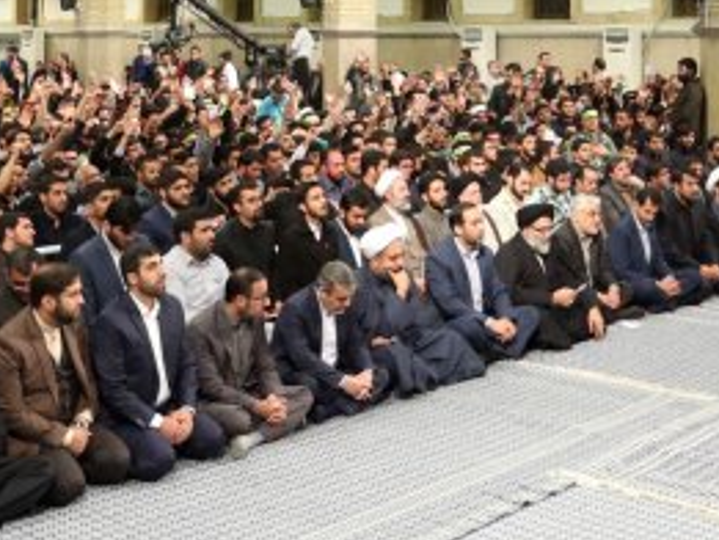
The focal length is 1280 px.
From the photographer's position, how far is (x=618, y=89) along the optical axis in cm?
1420

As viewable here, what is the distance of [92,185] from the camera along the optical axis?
6321 mm

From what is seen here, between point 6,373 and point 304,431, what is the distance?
116 centimetres

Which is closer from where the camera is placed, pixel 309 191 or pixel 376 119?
pixel 309 191

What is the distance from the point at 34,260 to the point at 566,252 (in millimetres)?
2631

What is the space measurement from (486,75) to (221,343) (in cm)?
1182

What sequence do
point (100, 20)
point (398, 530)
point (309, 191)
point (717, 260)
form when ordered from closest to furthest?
point (398, 530)
point (309, 191)
point (717, 260)
point (100, 20)

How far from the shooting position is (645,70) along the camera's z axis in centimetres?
1638

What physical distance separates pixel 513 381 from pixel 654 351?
2.81 ft

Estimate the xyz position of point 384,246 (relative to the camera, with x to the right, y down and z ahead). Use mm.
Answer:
(116, -109, 5697)

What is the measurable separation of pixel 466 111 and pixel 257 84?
351 centimetres

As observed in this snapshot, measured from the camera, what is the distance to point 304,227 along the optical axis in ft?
20.1

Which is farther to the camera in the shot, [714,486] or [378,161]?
[378,161]

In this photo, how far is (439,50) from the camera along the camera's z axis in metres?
18.9

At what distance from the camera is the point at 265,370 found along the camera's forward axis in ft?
15.9

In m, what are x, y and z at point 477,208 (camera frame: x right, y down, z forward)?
(0.56, -0.30, 5.97)

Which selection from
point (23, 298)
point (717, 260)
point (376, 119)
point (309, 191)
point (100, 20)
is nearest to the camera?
point (23, 298)

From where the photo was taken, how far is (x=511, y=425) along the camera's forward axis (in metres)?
4.81

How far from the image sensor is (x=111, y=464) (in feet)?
13.8

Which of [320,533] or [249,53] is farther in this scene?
[249,53]

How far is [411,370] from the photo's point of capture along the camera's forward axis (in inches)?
207

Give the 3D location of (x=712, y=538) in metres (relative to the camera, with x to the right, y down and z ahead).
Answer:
(0.99, 0.74, 3.57)

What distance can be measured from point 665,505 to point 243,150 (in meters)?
4.55
